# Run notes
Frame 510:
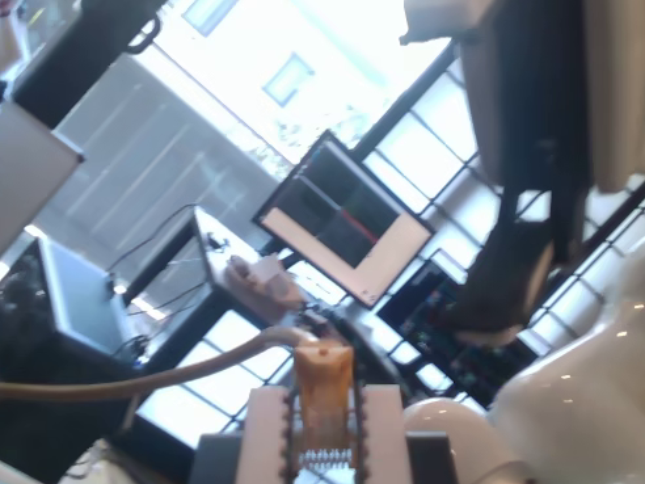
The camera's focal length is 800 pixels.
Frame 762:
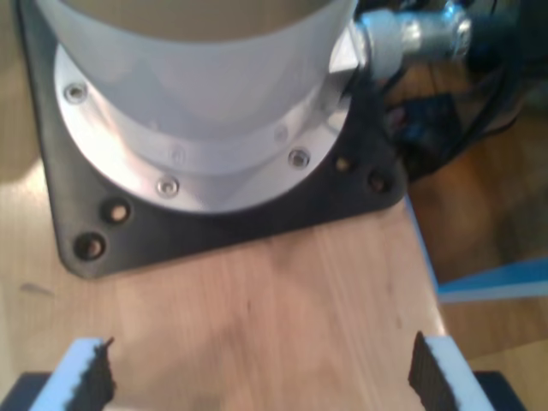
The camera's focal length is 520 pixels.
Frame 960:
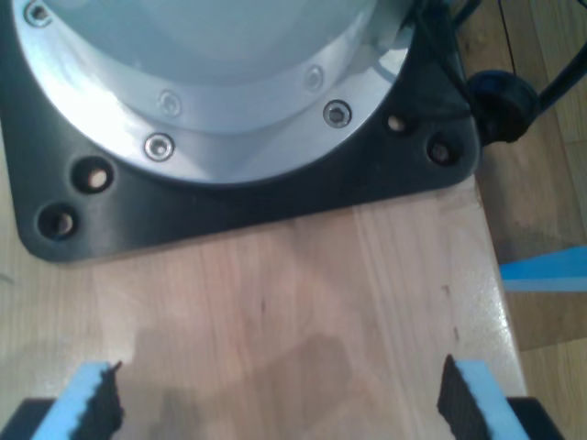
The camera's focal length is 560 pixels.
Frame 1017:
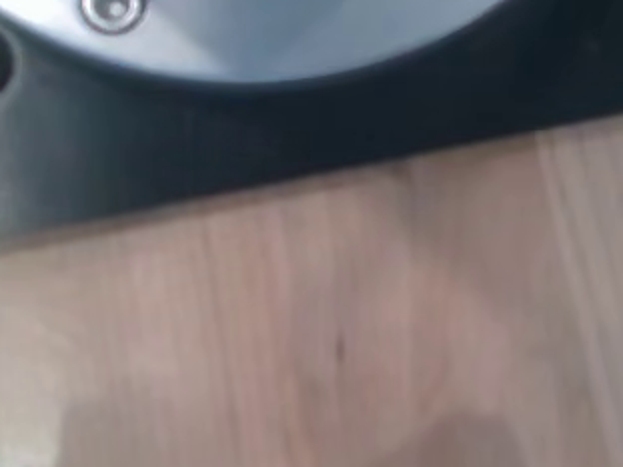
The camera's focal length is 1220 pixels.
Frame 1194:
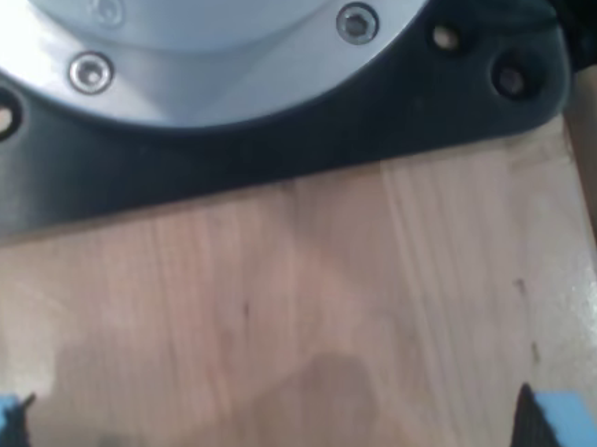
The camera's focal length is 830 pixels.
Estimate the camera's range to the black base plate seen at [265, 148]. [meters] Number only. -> 0.16
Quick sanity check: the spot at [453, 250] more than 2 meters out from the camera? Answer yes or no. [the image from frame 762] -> no
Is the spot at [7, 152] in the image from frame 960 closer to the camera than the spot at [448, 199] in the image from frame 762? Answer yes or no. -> yes
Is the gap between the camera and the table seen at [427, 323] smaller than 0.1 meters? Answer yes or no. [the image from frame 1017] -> no
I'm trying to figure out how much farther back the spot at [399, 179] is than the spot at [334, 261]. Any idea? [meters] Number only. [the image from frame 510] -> 0.39
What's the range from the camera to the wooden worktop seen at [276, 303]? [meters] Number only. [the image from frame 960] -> 0.18
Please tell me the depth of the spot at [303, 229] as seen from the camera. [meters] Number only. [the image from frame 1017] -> 0.18
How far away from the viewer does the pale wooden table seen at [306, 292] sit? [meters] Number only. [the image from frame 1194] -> 0.18
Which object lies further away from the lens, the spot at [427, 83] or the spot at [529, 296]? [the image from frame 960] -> spot at [529, 296]
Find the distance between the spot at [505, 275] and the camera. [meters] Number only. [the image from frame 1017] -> 0.18
